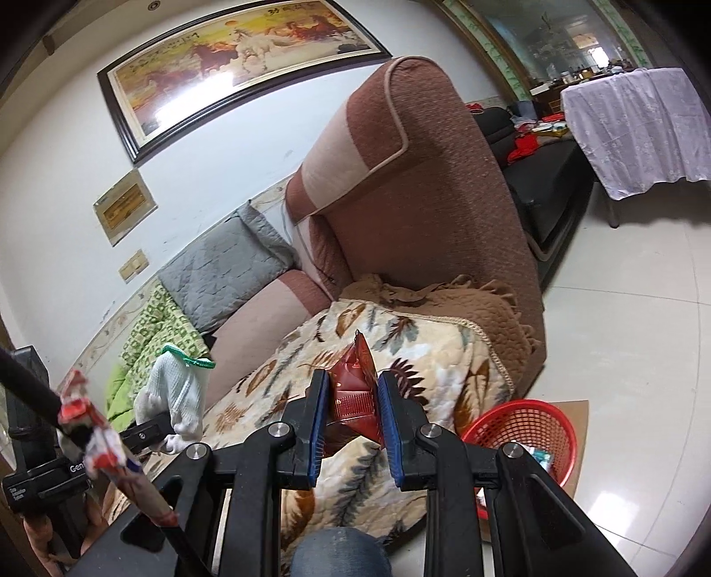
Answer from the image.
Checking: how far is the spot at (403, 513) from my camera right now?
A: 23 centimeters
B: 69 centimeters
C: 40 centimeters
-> C: 40 centimeters
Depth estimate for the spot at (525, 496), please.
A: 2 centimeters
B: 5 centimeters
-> B: 5 centimeters
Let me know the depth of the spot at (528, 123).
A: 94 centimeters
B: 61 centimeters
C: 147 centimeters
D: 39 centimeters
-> C: 147 centimeters
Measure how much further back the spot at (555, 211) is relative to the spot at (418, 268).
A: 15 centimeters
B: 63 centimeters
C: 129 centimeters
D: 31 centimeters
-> A: 15 centimeters
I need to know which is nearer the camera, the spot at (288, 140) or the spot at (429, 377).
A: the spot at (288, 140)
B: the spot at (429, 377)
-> B: the spot at (429, 377)
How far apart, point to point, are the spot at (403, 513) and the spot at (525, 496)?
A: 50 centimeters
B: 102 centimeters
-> A: 50 centimeters
